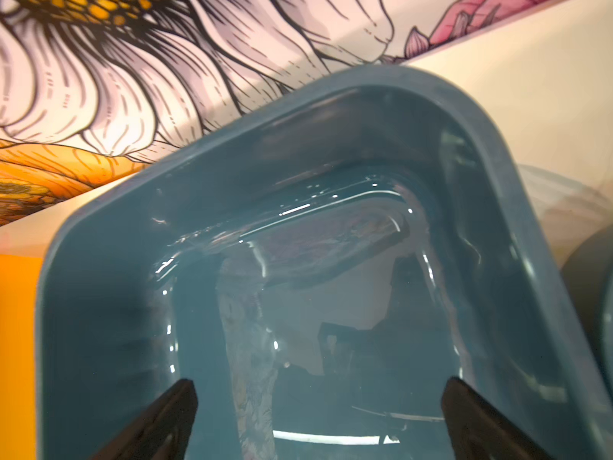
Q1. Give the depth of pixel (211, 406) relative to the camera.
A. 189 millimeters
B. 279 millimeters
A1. A.

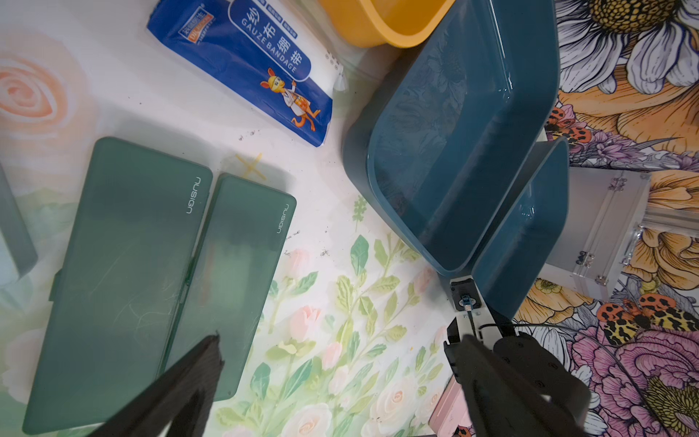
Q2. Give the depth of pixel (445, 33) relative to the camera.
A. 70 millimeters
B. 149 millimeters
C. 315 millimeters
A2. C.

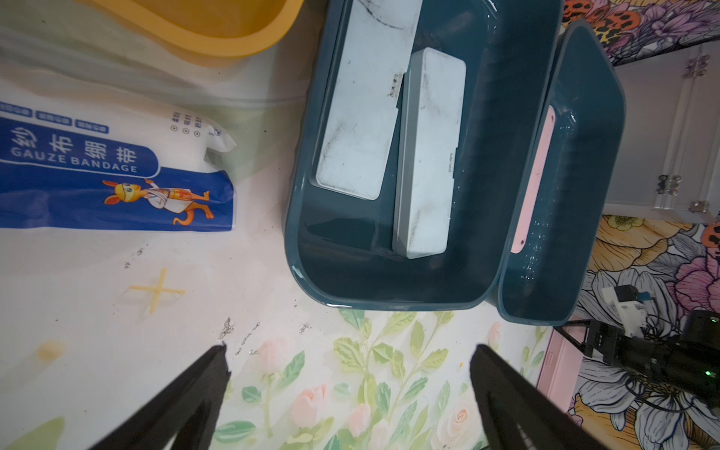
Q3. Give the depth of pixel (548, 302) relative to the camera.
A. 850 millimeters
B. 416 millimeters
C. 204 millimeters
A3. B.

